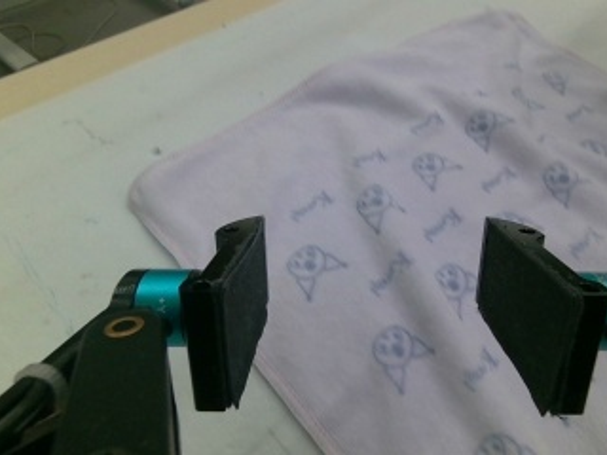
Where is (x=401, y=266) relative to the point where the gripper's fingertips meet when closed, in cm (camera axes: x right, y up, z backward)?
(3.3, -1.3, -10.0)

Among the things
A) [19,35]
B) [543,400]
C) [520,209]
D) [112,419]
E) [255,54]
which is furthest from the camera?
[19,35]

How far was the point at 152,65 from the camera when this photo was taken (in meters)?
0.32

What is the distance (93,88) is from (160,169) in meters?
0.10

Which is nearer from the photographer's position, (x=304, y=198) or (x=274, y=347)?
(x=274, y=347)

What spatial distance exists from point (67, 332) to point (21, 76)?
0.22 metres

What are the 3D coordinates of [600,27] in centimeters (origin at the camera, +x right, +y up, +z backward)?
(27.4, 18.5, -35.8)

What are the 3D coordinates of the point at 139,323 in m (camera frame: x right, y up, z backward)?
(-0.027, -0.016, -0.070)

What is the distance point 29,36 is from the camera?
141.6cm

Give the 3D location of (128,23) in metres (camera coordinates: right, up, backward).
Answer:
(-0.605, 0.708, -1.468)

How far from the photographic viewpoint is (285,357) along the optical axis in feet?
0.61

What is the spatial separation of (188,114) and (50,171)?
0.09 meters

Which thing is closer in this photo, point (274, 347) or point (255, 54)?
point (274, 347)

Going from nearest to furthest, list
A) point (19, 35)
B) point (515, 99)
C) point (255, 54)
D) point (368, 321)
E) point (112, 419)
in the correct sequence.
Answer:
point (112, 419)
point (368, 321)
point (515, 99)
point (255, 54)
point (19, 35)

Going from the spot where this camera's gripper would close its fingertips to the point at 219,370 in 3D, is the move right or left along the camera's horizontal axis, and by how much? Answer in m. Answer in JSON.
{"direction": "left", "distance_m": 0.033}

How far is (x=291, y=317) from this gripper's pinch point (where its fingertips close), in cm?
9.5

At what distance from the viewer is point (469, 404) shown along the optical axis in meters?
0.17

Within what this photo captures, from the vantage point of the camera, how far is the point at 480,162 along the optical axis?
256 mm

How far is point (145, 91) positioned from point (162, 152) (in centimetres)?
6.4

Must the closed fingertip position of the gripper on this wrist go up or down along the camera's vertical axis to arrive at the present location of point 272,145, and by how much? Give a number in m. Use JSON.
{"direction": "up", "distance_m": 0.060}

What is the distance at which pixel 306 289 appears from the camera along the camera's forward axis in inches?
8.11

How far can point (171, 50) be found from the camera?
1.075 ft

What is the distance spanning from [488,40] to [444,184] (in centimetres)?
18.2

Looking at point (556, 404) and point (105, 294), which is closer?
point (556, 404)

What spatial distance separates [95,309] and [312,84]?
205 millimetres

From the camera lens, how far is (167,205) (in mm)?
238

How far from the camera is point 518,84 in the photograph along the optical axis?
30.5cm
